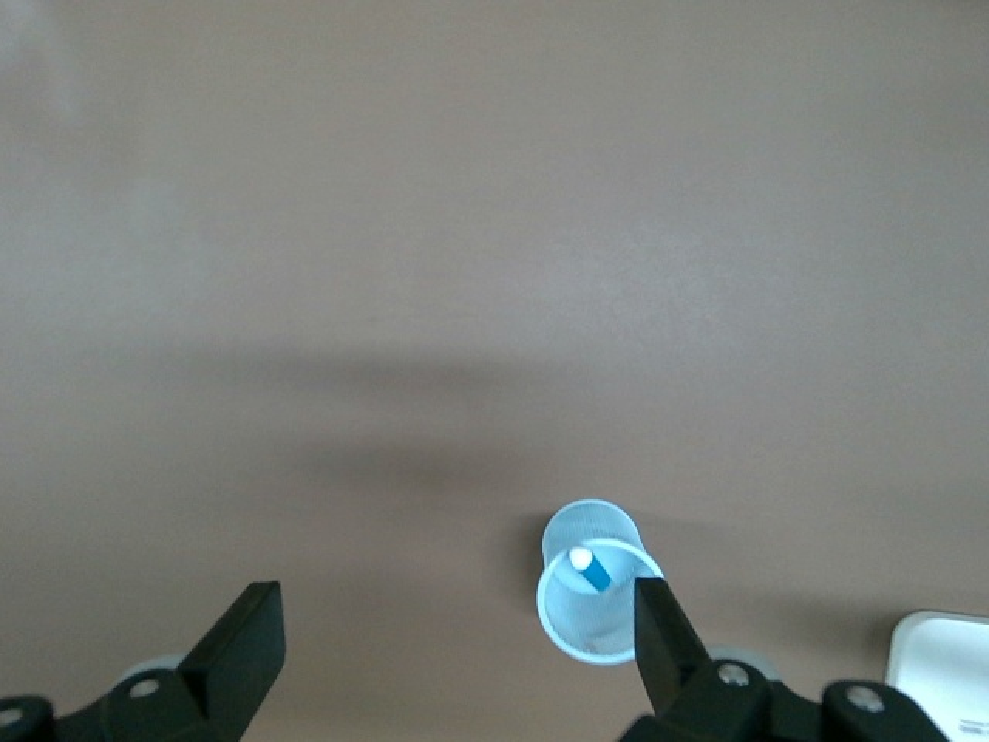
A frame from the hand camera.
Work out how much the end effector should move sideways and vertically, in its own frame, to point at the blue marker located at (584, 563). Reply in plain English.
It's 6.9 cm right and 8.9 cm down in the gripper's frame.

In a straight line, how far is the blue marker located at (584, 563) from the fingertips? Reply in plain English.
Approximately 24.2 cm.

